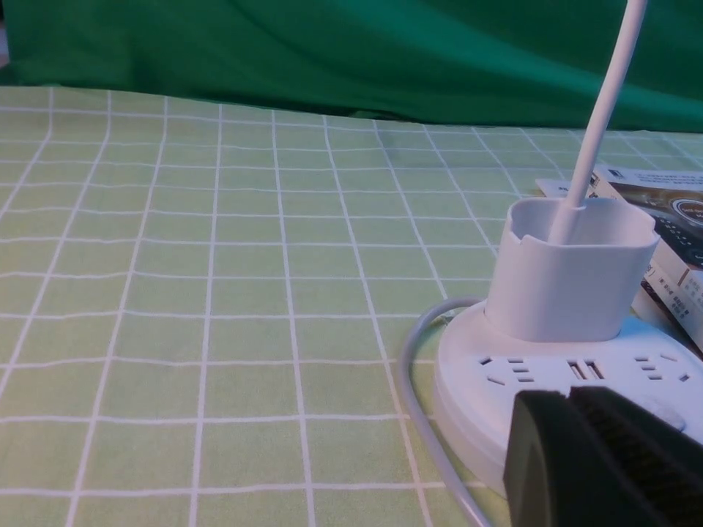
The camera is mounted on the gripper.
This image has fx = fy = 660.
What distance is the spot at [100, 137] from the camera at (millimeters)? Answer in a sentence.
The range from the camera to the spot at [100, 137] is 553 mm.
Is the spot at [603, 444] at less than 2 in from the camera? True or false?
False.
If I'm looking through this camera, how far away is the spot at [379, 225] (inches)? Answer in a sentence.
The distance from the camera to the spot at [379, 225] is 18.7 in.
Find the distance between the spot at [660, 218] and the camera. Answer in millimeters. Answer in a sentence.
Looking through the camera, the spot at [660, 218] is about 428 mm away.
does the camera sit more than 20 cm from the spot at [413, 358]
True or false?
True.
